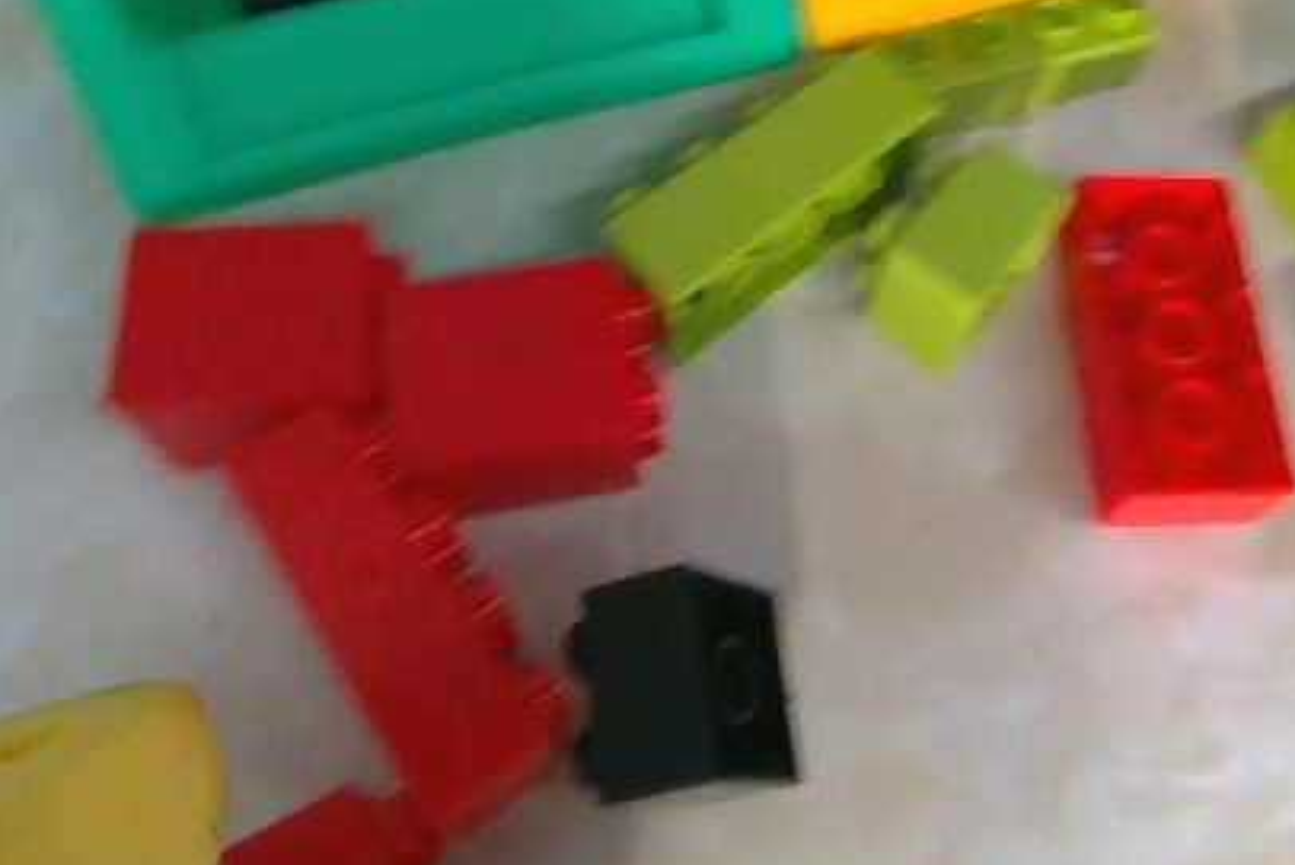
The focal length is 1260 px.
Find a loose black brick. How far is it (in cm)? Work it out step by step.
Position in the image: (687, 684)
Opposite edges: (661, 570), (688, 789)
Apparent span = sqrt((688 - 661)^2 + (789 - 570)^2) = 221 px
True span: about 3.1 cm
Depth = focal length * true span / apparent span = 1260 * 3.1 / 221 = 17.7 cm
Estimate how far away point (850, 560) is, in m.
0.226
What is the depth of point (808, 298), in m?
0.248
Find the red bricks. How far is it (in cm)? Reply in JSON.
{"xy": [393, 614], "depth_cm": 18.2}
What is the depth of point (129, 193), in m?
0.205
